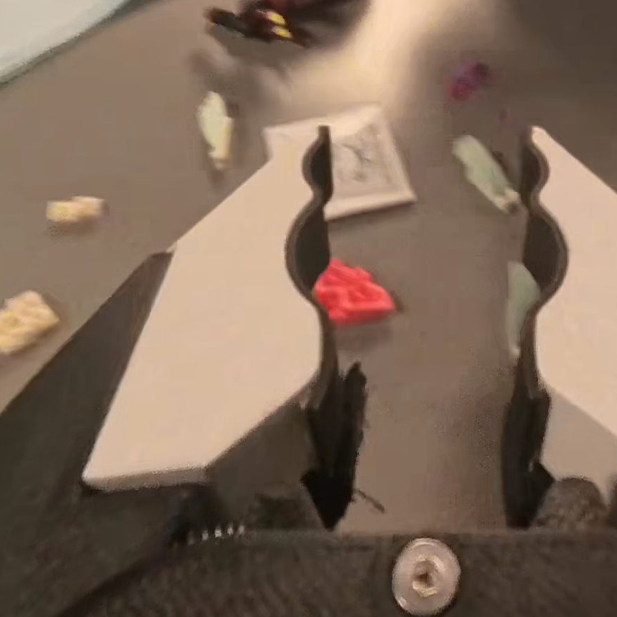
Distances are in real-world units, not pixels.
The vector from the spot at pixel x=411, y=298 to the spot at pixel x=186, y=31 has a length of 0.185 m.
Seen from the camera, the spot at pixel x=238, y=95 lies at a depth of 0.254 m.
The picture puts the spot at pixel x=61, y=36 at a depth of 0.286 m.
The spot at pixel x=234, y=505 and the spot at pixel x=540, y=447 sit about 0.038 m from each other.
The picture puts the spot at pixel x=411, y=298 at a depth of 0.197 m.
